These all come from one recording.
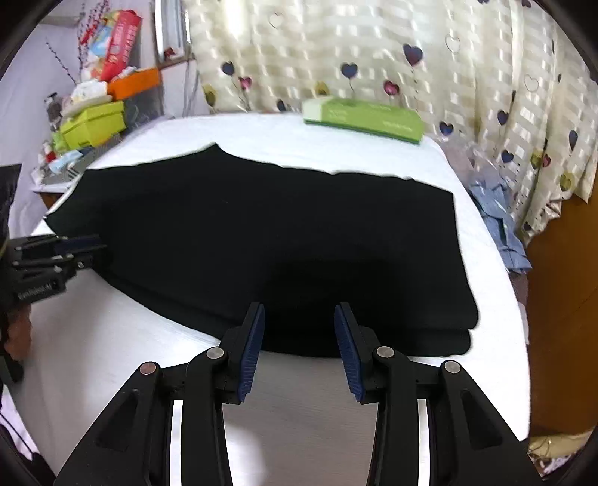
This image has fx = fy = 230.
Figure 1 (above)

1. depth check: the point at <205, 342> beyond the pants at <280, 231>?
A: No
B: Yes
A
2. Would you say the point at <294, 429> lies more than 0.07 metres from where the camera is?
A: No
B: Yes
B
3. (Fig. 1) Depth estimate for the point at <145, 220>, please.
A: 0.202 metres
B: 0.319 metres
A
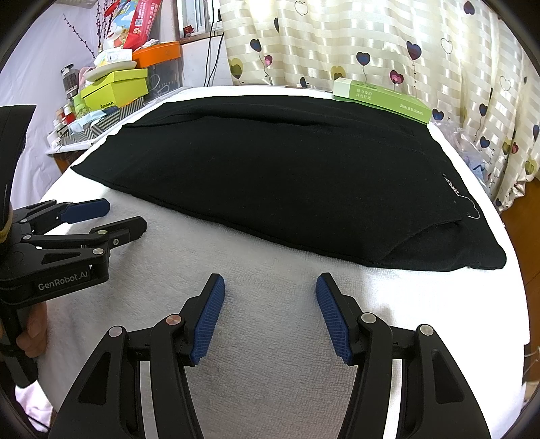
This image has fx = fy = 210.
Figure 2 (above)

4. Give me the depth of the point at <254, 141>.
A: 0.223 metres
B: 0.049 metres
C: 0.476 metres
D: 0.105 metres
A
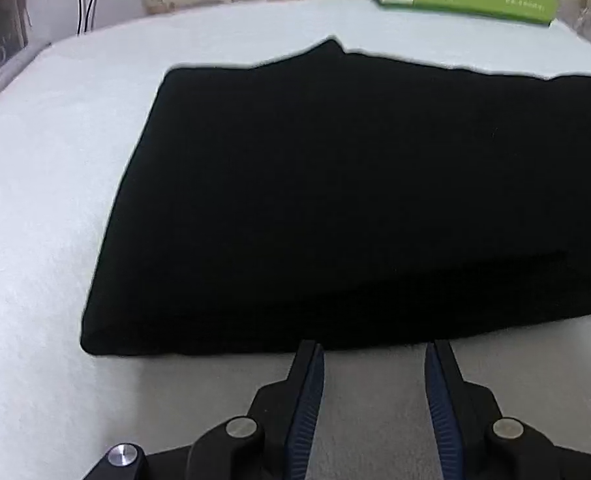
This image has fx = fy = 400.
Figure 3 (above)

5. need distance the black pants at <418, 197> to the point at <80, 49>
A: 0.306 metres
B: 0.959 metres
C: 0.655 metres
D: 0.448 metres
D
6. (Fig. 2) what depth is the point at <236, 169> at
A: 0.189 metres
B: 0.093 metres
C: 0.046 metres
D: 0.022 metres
A
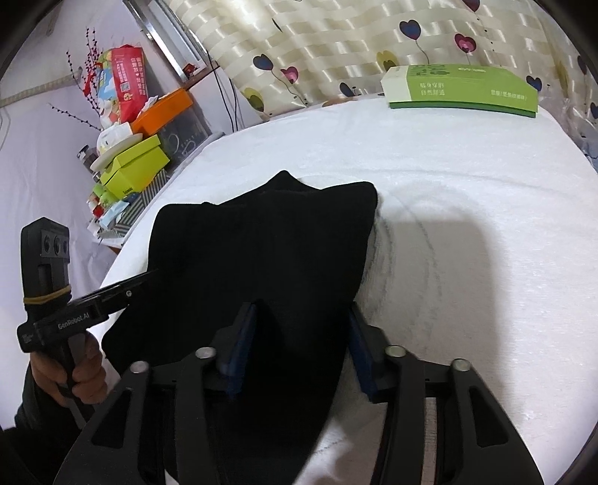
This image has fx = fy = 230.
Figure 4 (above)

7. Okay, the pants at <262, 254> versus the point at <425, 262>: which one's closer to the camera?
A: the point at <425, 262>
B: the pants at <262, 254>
A
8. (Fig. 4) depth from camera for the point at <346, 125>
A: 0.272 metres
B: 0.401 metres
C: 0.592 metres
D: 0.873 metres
A
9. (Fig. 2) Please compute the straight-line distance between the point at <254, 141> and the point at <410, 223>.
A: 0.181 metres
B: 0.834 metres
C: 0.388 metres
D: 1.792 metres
A
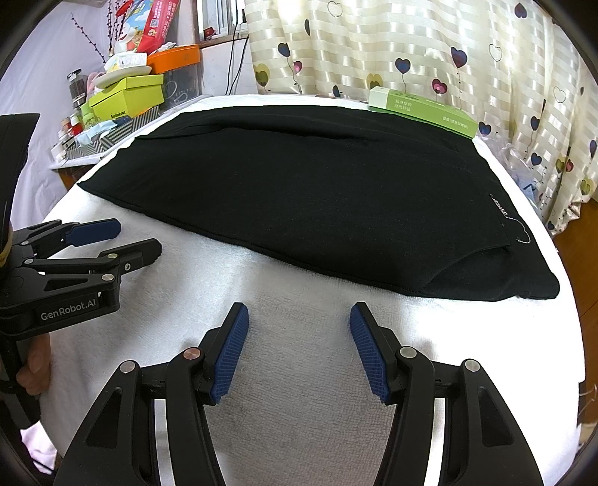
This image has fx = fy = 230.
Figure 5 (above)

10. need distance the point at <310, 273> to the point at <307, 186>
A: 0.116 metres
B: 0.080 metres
B
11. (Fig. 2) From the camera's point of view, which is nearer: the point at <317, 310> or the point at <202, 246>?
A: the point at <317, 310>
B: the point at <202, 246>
A
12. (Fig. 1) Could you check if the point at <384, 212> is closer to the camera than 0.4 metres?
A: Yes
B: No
A
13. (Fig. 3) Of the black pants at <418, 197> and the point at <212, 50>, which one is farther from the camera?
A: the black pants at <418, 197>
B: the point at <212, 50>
B
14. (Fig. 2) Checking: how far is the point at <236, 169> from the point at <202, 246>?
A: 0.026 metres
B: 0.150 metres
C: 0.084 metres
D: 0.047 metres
C
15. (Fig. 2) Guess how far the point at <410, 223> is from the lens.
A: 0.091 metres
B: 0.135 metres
B
